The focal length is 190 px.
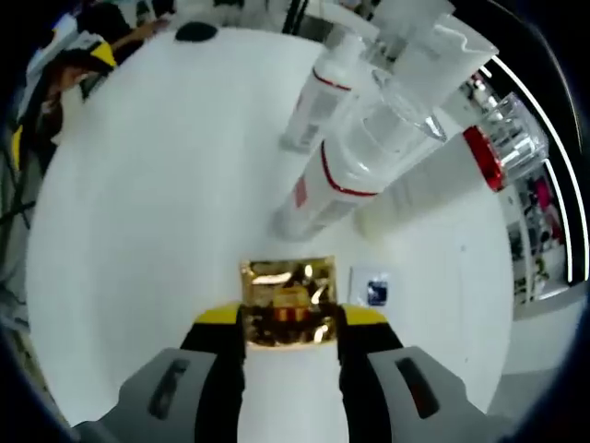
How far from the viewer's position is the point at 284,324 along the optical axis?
12.5cm

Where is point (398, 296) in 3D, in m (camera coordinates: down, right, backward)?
(0.081, 0.113, -0.176)

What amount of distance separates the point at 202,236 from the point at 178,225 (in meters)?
0.02

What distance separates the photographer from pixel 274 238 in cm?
15.7

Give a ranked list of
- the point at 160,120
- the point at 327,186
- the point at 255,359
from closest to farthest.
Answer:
the point at 327,186 < the point at 255,359 < the point at 160,120

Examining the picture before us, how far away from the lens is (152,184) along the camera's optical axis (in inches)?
5.44

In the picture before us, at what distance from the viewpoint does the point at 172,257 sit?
128 mm

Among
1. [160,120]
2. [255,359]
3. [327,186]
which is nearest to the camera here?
[327,186]

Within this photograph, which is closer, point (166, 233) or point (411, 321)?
point (166, 233)

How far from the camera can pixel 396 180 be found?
129 millimetres

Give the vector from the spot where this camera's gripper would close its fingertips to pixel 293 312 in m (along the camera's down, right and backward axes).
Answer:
(0.009, -0.011, 0.000)

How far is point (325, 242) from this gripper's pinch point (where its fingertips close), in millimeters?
59

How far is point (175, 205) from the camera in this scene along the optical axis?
140 millimetres

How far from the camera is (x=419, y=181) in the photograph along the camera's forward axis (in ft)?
0.35

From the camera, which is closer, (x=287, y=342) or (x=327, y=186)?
(x=327, y=186)

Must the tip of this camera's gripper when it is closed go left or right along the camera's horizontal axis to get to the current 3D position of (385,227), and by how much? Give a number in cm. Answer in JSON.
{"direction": "right", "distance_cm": 6.4}

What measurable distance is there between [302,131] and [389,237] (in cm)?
14.1

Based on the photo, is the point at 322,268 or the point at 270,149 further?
the point at 270,149

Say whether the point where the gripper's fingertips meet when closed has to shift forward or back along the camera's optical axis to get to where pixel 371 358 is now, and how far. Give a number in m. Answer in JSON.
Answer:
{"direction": "back", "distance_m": 0.071}

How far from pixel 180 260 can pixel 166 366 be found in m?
0.10

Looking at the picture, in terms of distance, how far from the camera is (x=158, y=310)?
0.11 metres

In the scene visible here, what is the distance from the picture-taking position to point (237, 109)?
189 mm

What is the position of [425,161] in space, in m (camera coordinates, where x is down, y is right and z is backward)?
(-0.039, 0.087, -0.103)

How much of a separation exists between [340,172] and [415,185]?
0.249 ft

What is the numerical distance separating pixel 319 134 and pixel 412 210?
0.322 feet

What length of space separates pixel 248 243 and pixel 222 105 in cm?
16.0

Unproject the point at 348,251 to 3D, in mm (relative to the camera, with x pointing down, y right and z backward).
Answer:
(28, 52, -174)
